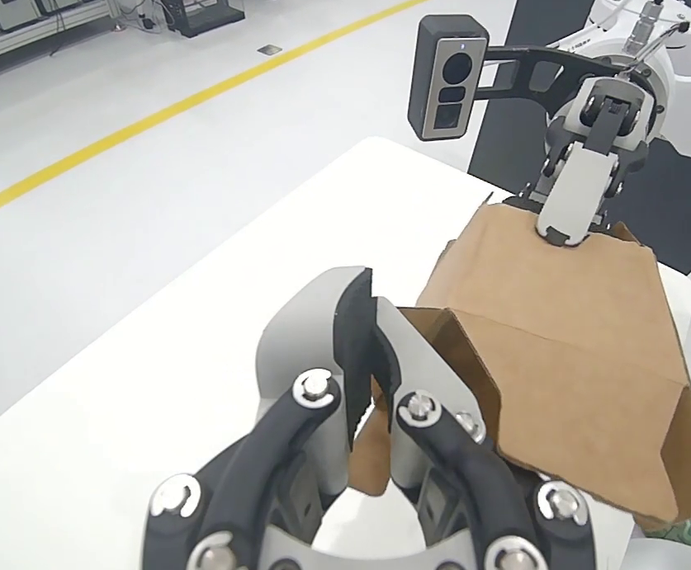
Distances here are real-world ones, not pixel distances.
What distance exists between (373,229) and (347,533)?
0.403 meters

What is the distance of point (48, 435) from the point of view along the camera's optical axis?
0.410 metres

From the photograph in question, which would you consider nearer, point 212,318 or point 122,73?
point 212,318

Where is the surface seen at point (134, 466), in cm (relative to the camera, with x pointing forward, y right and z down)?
(39.3, -21.4, 18.3)

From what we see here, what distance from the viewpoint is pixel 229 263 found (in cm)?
55.9

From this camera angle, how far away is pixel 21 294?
1.362 m

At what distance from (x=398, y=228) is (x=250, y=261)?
22.3 centimetres

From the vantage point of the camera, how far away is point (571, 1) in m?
0.867

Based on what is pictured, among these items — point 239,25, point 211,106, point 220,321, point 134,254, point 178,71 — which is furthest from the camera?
point 239,25

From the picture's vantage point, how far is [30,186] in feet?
5.555

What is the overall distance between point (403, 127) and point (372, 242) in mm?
1623

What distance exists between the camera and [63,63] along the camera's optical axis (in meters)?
2.382

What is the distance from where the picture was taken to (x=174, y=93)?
2.156 m

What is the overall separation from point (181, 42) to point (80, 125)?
991mm

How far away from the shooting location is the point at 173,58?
241.5cm

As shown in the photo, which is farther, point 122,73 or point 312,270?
point 122,73

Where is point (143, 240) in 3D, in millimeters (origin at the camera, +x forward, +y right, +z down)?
(1513, -758, -167)

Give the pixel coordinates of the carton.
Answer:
(561, 350)
